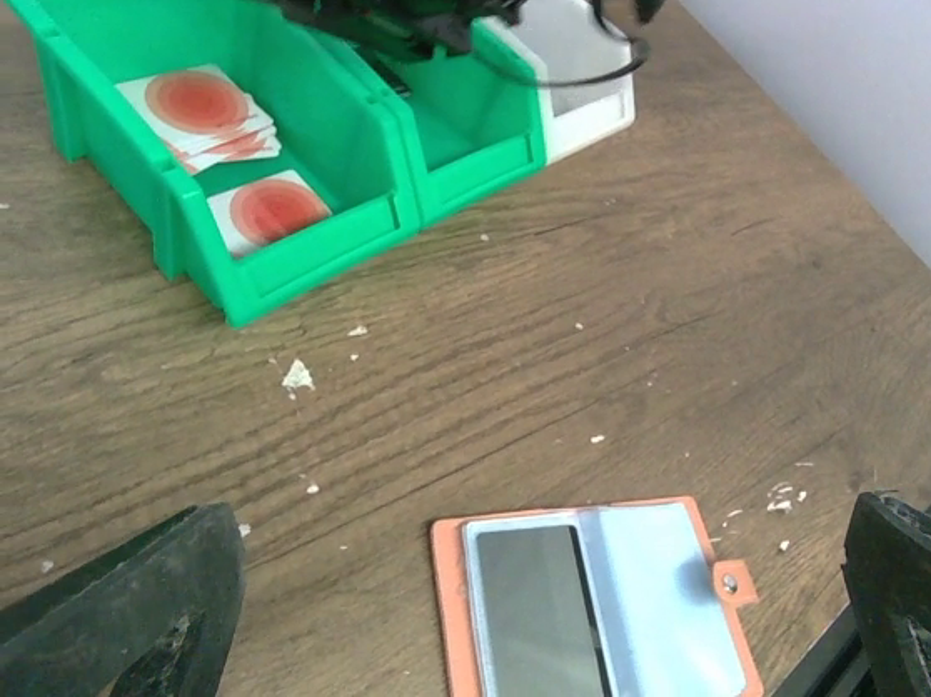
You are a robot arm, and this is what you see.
(1) Along the image's horizontal axis, which side of the red round blot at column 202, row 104 do the jaws fall on?
A. right
B. left
Solution: A. right
(2) For lining up with the glossy green plastic bin at column 105, row 30, which lateral direction is correct for the gripper?
A. left
B. right
Solution: A. left
(3) To narrow the gap to the glossy green plastic bin at column 105, row 30, which vertical direction should the gripper move in the picture?
A. up
B. down
Solution: A. up
